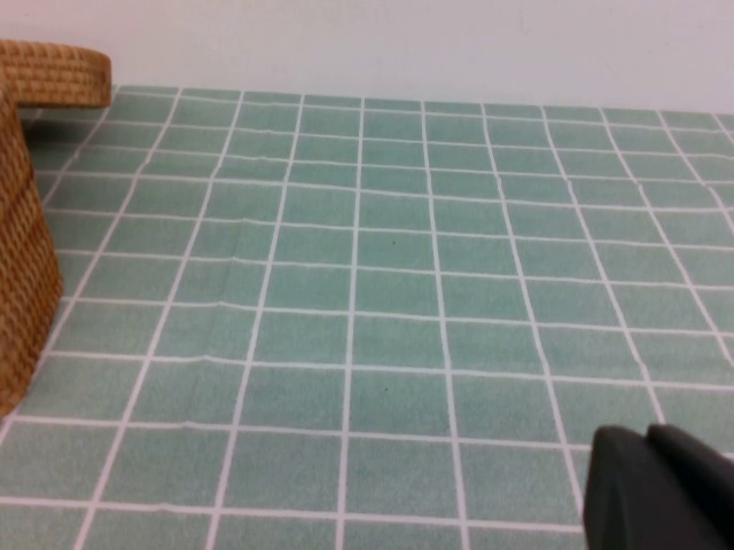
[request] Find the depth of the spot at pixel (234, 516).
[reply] Around 27.1 centimetres
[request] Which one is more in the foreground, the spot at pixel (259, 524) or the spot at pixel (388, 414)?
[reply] The spot at pixel (259, 524)
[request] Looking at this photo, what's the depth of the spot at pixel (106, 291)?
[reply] Around 36.4 centimetres
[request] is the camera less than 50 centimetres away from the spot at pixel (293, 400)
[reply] Yes
